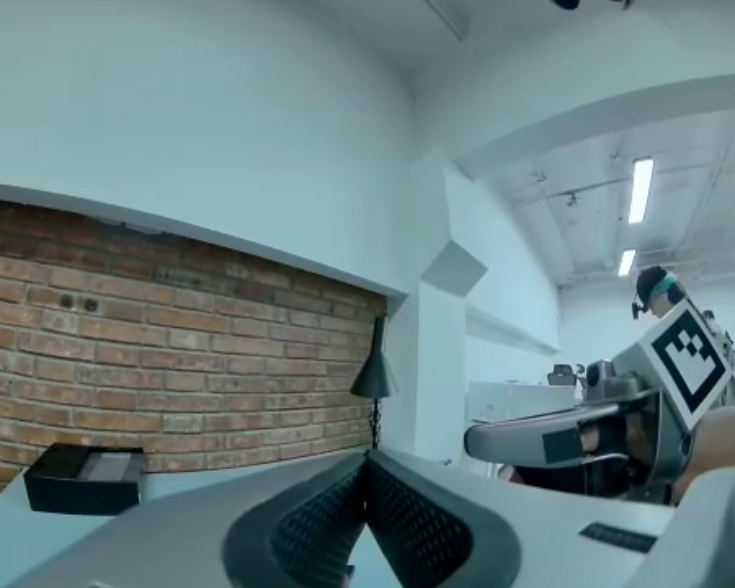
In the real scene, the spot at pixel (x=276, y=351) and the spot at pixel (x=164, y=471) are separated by forty-nine centimetres, point to point.
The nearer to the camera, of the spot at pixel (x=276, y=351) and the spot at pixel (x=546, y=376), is the spot at pixel (x=276, y=351).
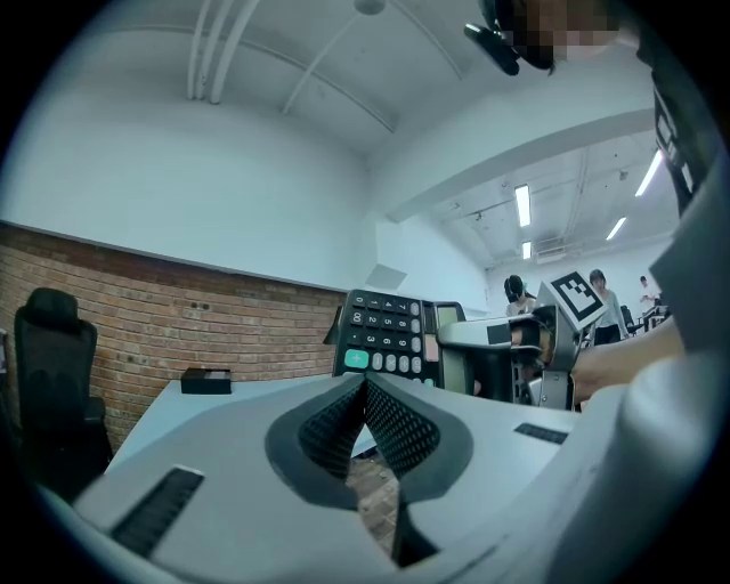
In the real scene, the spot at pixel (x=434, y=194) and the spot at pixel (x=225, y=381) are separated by one hundred seventy-eight centimetres, point to point.
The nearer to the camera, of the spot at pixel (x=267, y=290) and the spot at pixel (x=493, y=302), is the spot at pixel (x=267, y=290).
